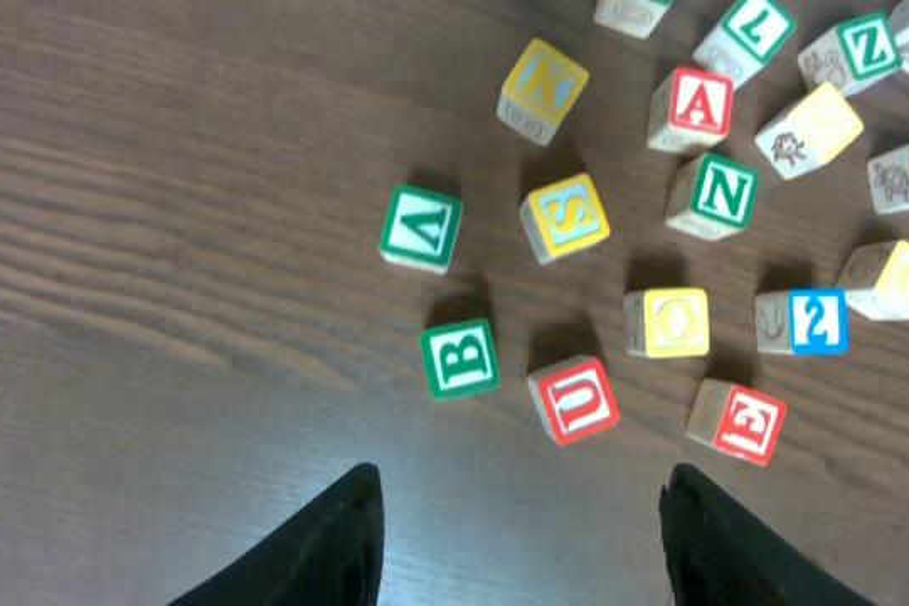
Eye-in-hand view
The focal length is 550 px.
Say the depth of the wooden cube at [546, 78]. roughly 0.242 m
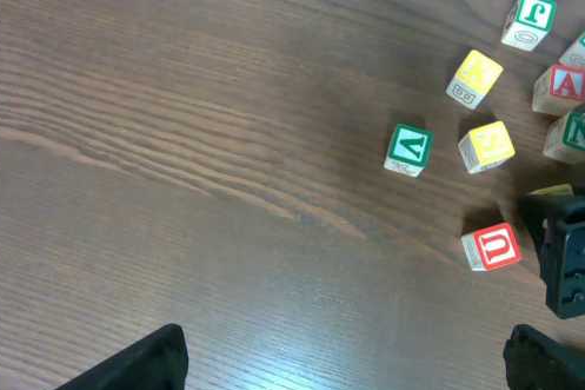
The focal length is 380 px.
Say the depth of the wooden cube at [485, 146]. roughly 0.301 m
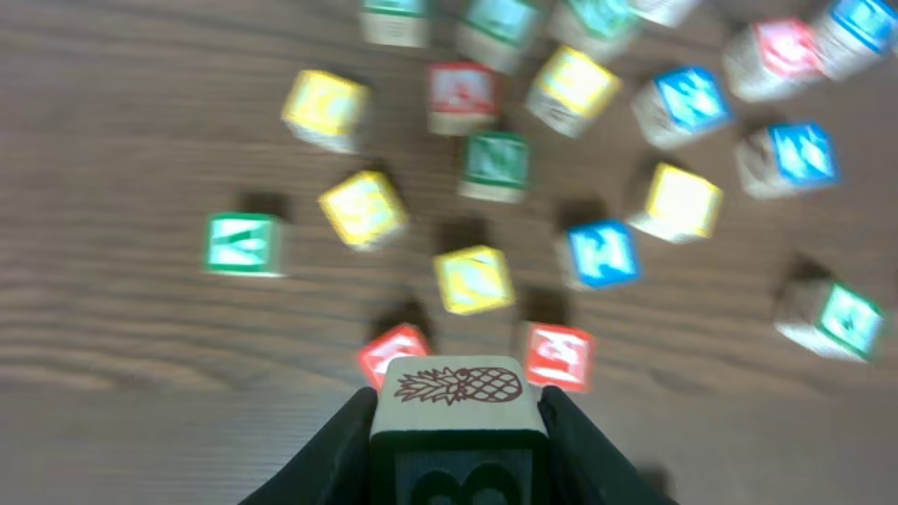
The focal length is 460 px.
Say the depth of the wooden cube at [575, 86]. roughly 0.248 m
